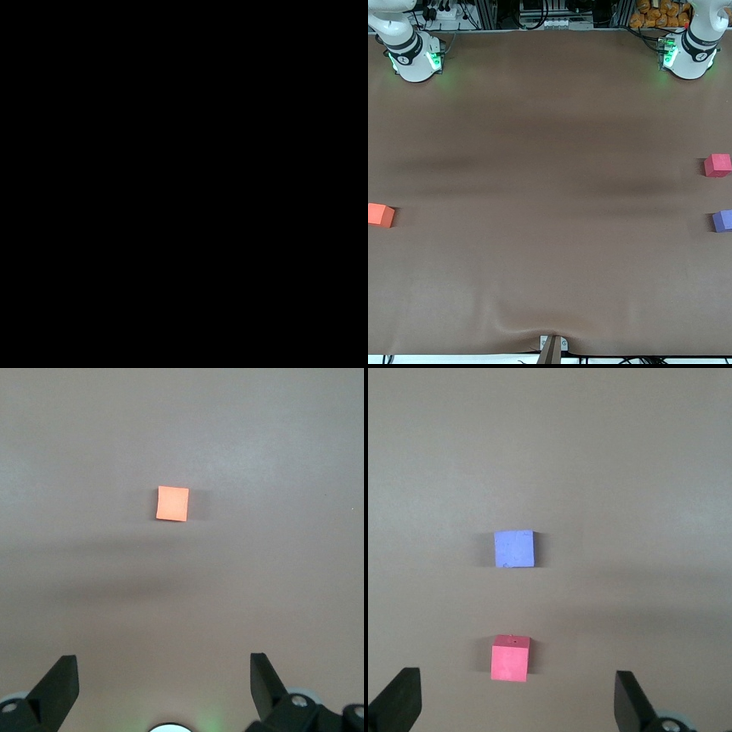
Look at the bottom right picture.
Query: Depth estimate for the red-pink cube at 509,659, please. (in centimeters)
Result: 55.0 cm
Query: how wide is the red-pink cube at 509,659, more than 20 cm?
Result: no
